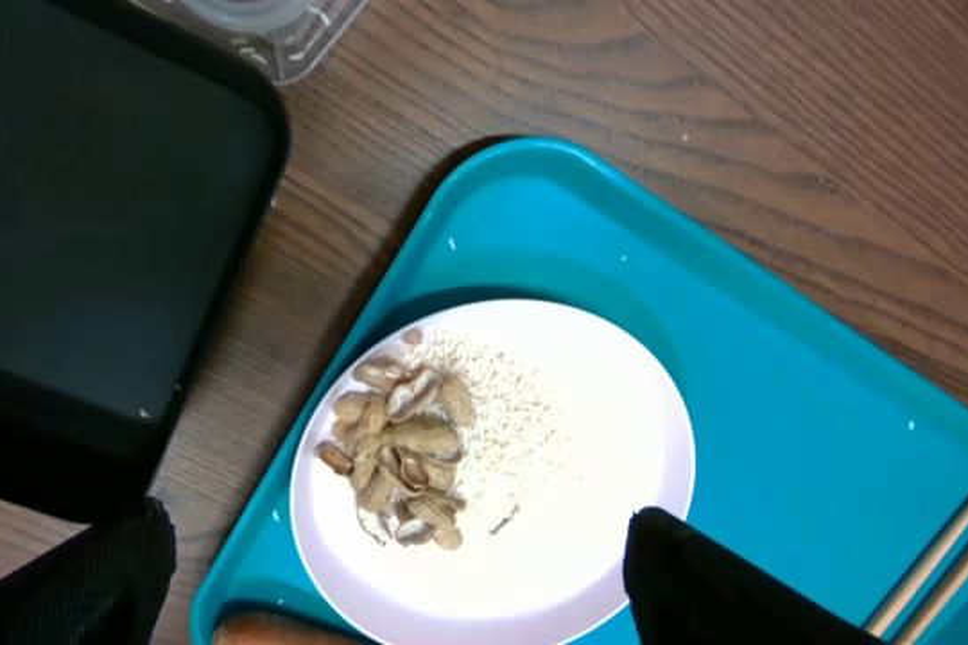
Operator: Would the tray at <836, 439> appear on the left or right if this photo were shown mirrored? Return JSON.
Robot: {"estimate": "left"}
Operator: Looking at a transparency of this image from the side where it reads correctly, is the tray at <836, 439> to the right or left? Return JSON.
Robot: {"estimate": "right"}
